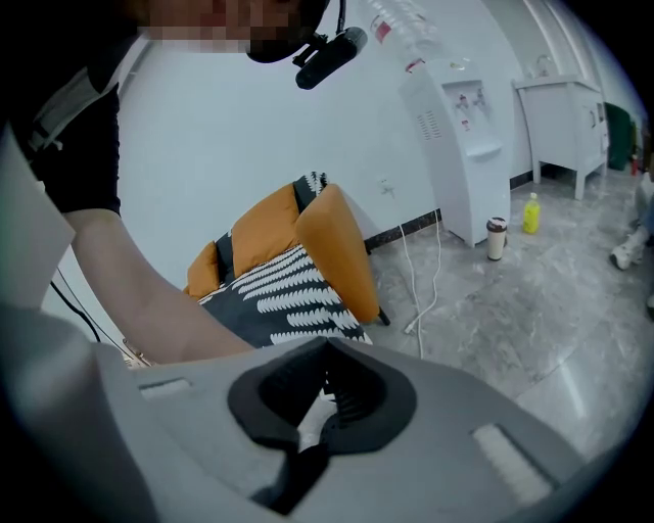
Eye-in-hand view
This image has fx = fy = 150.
The nearer to the camera, of the sofa at pixel (327,246) and the blanket at pixel (287,291), is the sofa.
The nearer to the camera, of the point at (360,129) and the point at (449,314), is the point at (449,314).
The nearer to the camera, of the point at (327,331) and the point at (375,325), is the point at (327,331).
